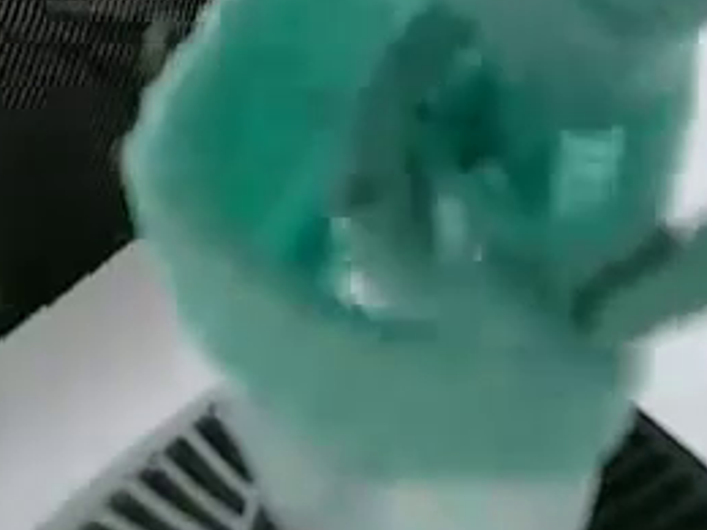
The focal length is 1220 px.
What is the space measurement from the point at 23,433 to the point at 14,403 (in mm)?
21

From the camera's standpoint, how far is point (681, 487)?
106 mm

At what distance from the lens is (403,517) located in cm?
10.5

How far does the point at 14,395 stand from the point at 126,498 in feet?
1.386

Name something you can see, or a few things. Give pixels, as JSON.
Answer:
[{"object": "pouch", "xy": [466, 213]}]

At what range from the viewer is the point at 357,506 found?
0.346ft

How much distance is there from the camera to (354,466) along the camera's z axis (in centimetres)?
10.3

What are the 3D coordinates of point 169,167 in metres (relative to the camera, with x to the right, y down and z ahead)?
(-0.014, -0.008, 0.095)

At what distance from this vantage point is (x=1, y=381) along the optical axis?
1.699 ft

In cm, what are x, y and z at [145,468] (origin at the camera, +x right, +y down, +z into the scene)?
(-1.7, 1.6, 10.4)

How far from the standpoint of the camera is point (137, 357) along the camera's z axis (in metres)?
0.475

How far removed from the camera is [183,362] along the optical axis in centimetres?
45.4

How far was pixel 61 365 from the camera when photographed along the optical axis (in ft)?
1.644
